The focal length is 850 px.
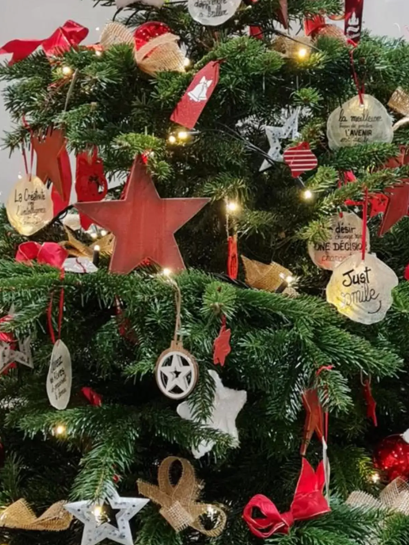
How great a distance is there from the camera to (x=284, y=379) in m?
0.92

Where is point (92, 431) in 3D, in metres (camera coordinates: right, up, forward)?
(-0.12, -0.17, 0.92)

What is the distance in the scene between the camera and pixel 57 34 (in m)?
1.19

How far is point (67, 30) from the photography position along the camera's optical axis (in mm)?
1209

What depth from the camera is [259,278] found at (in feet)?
3.34

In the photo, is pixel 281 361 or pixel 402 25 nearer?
pixel 281 361

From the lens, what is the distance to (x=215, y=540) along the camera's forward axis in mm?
946

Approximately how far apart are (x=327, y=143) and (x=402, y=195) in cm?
15

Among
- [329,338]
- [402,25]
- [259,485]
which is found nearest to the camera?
[329,338]

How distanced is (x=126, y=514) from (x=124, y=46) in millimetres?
543

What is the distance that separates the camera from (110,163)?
1.07 metres

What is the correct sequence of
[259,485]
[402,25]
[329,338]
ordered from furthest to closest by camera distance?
[402,25] → [259,485] → [329,338]

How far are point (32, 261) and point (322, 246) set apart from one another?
0.33 m

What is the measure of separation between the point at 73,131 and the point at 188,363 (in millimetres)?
323

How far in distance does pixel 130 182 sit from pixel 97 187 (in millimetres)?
294

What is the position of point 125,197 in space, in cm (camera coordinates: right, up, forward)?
(-8, 8, 90)

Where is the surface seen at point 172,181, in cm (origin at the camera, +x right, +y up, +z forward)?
(-4, 11, 109)

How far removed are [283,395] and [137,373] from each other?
0.18m

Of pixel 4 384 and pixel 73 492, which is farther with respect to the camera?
pixel 4 384

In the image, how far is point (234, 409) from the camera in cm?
94

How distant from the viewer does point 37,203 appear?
108 centimetres

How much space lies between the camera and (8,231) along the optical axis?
1.16 metres

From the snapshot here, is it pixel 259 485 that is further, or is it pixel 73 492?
pixel 259 485
